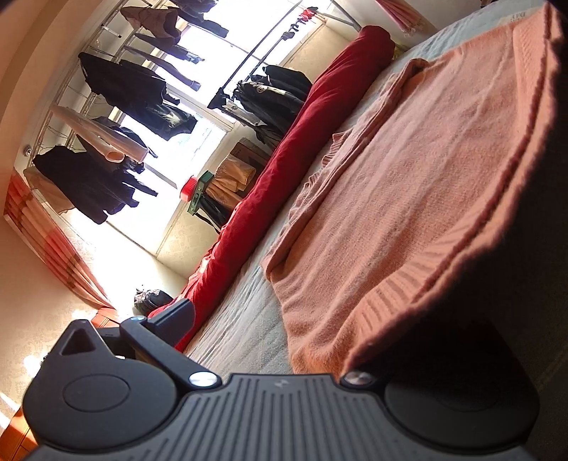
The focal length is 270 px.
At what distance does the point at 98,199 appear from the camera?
6.175ft

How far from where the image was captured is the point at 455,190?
15.1 centimetres

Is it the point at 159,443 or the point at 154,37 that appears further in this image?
the point at 154,37

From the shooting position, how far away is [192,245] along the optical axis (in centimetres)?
263.6

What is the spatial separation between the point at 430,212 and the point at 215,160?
2.45m

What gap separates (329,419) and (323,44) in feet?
9.68

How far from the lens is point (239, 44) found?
2.12 metres

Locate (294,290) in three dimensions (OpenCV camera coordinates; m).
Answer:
(0.016, 0.062, 0.318)

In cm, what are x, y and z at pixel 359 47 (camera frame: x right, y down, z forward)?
(26.9, -65.7, 69.9)

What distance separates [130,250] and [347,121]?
2540 mm

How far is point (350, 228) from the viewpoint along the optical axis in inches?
10.66

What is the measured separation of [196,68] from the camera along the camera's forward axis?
2.02 metres

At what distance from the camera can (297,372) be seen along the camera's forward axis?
19.7 centimetres

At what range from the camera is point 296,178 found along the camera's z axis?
772 mm

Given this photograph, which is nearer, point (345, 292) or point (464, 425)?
point (464, 425)

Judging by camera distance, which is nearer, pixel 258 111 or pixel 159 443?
pixel 159 443

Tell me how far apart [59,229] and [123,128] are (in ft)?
3.73

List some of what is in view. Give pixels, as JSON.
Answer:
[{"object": "bed", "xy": [244, 318]}]
